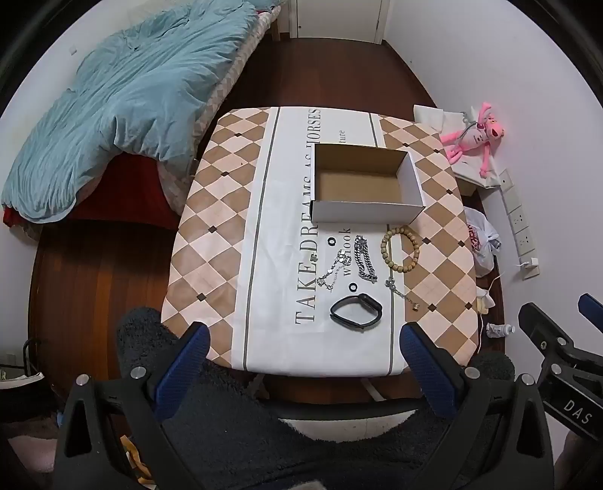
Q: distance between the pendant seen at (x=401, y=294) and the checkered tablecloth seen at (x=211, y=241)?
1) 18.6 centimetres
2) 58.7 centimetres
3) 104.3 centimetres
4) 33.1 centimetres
4
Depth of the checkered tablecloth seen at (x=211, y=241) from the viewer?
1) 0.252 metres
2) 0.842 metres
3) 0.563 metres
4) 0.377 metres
4
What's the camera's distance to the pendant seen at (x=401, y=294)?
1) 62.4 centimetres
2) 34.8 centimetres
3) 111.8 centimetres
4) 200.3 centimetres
2
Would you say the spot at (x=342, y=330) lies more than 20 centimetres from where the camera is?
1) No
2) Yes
2
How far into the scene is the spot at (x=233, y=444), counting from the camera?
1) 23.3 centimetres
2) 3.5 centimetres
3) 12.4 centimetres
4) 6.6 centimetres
1
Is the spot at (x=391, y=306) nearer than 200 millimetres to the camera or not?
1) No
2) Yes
1
